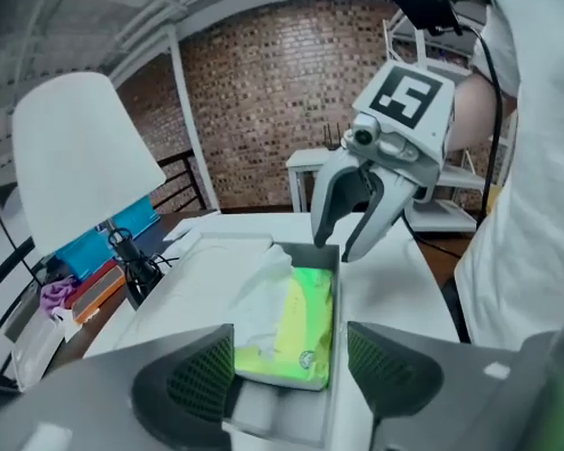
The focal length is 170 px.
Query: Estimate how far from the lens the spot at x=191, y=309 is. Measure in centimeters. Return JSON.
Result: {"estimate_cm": 17.9}
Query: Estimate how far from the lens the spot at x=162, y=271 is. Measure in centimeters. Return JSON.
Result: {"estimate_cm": 32.7}
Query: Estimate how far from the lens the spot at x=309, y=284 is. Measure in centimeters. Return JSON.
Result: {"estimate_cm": 19.1}
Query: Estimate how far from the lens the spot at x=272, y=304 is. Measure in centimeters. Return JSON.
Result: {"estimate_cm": 16.9}
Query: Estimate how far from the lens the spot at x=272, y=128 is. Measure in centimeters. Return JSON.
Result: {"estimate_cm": 180.6}
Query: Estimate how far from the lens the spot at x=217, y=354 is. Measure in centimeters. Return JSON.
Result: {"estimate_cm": 6.0}
